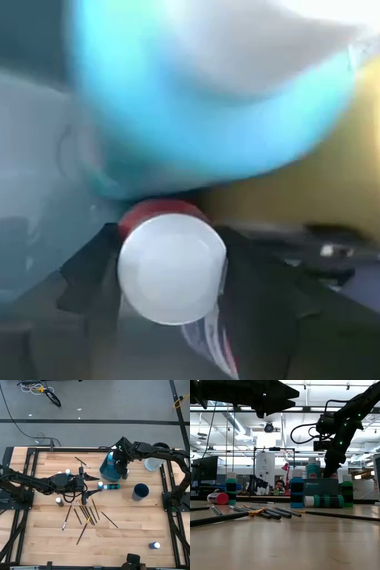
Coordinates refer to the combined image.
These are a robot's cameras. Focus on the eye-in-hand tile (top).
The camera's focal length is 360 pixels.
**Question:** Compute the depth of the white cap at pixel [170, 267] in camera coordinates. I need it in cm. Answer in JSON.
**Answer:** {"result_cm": 8.6}

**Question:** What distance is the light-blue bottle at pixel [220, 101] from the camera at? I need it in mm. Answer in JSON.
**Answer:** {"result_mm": 55}

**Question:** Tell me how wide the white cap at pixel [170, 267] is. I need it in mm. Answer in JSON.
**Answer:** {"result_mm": 26}

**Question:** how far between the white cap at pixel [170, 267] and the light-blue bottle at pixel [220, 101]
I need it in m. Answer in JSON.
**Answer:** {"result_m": 0.044}

